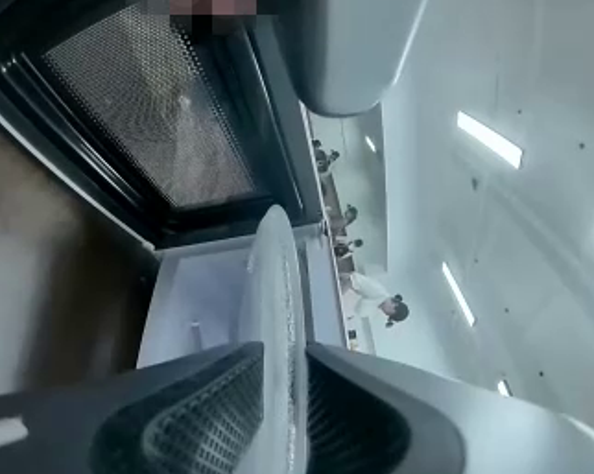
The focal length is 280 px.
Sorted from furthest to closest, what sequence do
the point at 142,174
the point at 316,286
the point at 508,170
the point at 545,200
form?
the point at 508,170, the point at 545,200, the point at 316,286, the point at 142,174

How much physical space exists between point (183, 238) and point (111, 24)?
266mm

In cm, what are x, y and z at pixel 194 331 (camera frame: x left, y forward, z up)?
(14.7, 38.3, -13.8)

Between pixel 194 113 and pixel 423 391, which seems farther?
pixel 194 113

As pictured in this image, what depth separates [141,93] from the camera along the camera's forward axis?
17.8 cm

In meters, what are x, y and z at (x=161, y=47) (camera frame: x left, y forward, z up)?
(0.089, 0.148, 0.124)

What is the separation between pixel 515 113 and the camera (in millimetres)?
2836

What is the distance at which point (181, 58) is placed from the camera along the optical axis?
157 mm

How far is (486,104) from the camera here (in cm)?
330.5

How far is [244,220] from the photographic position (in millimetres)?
334

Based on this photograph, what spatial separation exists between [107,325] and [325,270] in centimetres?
26.0

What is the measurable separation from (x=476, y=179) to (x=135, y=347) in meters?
4.833

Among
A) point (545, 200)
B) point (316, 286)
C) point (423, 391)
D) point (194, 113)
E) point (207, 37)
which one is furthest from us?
point (545, 200)

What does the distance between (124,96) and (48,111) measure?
68mm

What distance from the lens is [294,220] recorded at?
0.339m

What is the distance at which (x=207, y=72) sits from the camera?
16.9 cm

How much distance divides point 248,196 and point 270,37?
0.607ft

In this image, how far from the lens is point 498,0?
236.0 centimetres

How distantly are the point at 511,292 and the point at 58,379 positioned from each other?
4715 mm

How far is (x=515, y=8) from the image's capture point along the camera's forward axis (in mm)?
2190

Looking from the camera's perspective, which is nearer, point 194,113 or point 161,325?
point 194,113

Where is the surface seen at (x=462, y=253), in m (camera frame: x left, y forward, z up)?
(-3.021, 4.729, -0.341)

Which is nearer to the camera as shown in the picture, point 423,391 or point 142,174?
point 423,391
